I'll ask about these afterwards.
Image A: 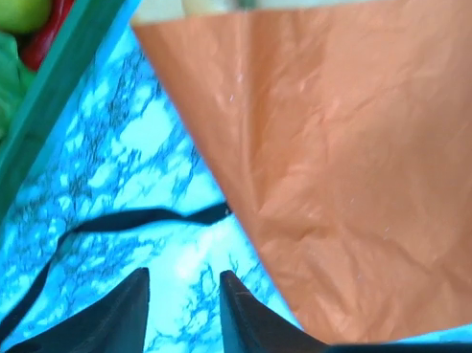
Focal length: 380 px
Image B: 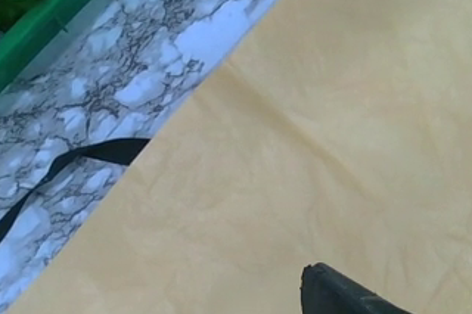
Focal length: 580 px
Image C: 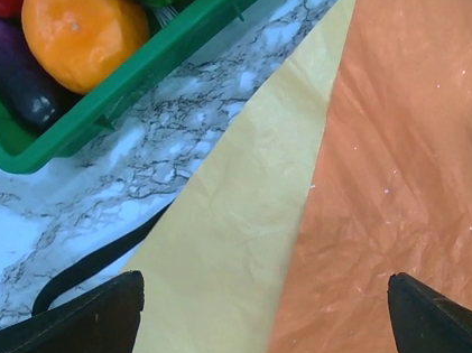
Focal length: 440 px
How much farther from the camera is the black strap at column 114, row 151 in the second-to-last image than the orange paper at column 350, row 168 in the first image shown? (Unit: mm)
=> 134mm
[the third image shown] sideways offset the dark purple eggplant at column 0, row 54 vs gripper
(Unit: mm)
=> 188mm to the left
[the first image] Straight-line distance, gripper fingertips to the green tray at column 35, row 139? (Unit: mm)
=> 304mm
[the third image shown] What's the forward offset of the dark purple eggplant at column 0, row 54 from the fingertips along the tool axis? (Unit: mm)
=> 203mm
